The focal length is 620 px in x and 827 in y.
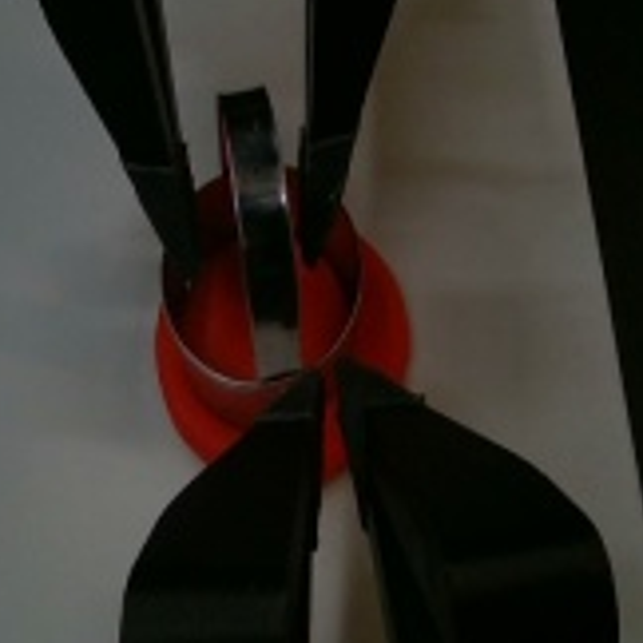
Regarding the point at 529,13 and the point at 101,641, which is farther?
the point at 529,13

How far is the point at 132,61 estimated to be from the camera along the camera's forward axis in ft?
0.43

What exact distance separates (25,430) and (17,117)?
0.10 m

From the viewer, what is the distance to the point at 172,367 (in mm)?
181

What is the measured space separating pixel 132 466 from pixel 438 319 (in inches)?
3.96

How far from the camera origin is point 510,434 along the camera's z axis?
0.19m

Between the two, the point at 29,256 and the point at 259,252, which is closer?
the point at 259,252

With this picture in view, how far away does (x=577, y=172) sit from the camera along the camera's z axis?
0.735ft

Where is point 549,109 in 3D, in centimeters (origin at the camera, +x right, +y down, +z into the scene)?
(8.7, -6.1, 23.5)

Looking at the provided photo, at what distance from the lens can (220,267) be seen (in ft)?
0.60

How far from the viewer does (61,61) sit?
0.24 meters

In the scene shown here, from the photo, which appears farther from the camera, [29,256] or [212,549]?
[29,256]

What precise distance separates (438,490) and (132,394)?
0.420 ft

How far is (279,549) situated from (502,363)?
135 mm

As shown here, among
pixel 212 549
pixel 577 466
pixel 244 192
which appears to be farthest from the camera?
pixel 577 466

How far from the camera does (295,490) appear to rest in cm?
9.1

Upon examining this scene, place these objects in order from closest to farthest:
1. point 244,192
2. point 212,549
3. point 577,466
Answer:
point 212,549, point 244,192, point 577,466

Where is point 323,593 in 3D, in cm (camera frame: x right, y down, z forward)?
(0.0, 5.5, 17.1)

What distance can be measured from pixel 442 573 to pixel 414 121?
0.18 metres

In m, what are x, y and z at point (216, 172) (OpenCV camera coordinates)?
(-0.038, -0.040, 0.223)

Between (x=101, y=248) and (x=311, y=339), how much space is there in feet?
0.27

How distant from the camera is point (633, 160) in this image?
227 millimetres

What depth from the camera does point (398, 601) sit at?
0.369 feet
